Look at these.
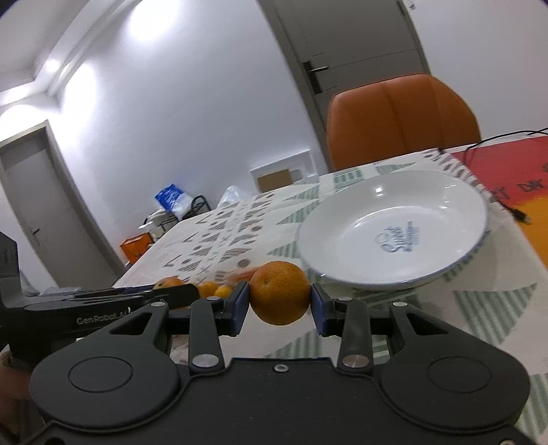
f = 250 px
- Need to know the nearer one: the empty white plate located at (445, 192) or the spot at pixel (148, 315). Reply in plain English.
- I'd say the spot at pixel (148, 315).
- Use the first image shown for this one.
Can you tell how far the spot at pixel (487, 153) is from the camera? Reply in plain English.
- I'd estimate 349 millimetres.
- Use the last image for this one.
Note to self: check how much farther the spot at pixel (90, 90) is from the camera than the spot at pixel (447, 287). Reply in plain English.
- Estimated 1483 millimetres.
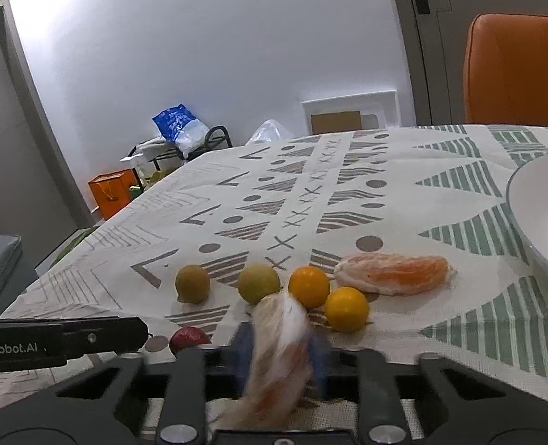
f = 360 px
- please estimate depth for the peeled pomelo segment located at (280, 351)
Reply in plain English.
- Somewhere near 121 millimetres.
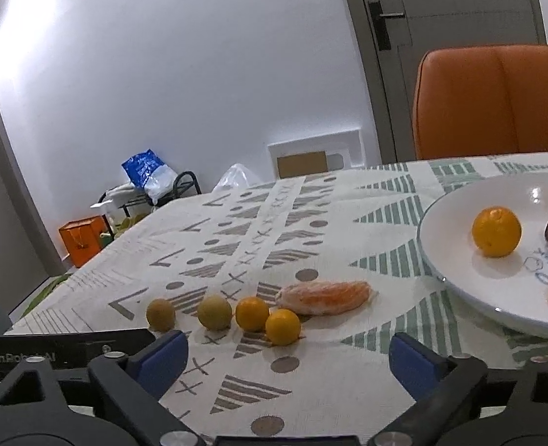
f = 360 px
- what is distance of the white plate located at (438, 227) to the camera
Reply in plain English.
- Its depth is about 256 millimetres.
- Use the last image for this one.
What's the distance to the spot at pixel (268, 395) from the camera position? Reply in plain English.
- Close to 197 millimetres.
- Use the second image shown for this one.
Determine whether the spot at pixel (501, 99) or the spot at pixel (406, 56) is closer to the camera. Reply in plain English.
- The spot at pixel (501, 99) is closest.
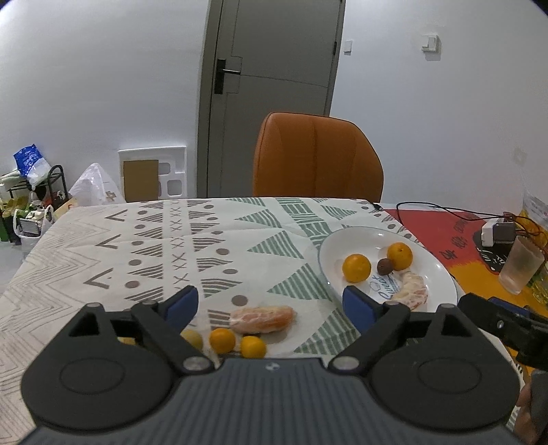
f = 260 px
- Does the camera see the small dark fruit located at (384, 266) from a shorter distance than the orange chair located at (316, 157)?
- yes
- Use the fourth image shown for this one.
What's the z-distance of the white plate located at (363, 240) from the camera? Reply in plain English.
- Approximately 379 millimetres.
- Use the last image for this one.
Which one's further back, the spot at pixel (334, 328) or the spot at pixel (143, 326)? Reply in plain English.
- I'd go with the spot at pixel (334, 328).
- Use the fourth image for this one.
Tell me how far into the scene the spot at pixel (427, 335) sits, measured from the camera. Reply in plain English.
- Approximately 66 millimetres.
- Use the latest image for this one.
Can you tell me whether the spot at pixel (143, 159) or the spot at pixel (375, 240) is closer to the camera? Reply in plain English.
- Going with the spot at pixel (375, 240).
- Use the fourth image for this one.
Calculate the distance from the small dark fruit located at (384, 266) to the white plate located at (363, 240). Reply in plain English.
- Estimated: 58 millimetres.
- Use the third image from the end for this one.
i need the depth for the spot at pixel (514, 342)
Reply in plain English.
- The spot at pixel (514, 342) sits about 138 millimetres away.
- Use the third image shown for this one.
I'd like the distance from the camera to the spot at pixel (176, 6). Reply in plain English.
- 1595 millimetres or so.
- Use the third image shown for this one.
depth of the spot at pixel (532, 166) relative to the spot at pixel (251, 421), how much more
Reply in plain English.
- That's about 192 millimetres.
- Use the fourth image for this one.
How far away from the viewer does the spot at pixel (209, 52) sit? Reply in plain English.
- 1243 millimetres from the camera.
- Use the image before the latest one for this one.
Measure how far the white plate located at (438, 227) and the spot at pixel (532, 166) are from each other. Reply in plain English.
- Estimated: 246 millimetres.
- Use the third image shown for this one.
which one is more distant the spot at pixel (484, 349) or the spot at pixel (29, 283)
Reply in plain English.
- The spot at pixel (29, 283) is the more distant one.
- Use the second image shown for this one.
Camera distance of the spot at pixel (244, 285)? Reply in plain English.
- Somewhere near 221 millimetres.
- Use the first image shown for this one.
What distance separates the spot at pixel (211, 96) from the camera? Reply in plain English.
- I'd estimate 1609 millimetres.
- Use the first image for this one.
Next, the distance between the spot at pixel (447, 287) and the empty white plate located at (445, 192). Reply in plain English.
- About 127 millimetres, straight-line.
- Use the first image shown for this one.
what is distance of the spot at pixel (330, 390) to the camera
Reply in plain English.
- 46 millimetres.
